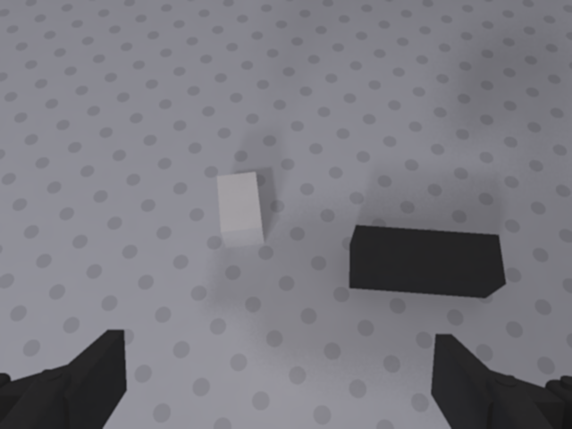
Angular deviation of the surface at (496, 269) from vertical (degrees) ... 90 degrees
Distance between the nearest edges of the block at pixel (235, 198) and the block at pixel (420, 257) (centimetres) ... 4.5 centimetres
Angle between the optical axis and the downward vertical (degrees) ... 27 degrees
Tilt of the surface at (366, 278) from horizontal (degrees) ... 89 degrees
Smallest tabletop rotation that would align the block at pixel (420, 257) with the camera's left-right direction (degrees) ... 5 degrees
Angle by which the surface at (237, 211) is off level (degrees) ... 0 degrees
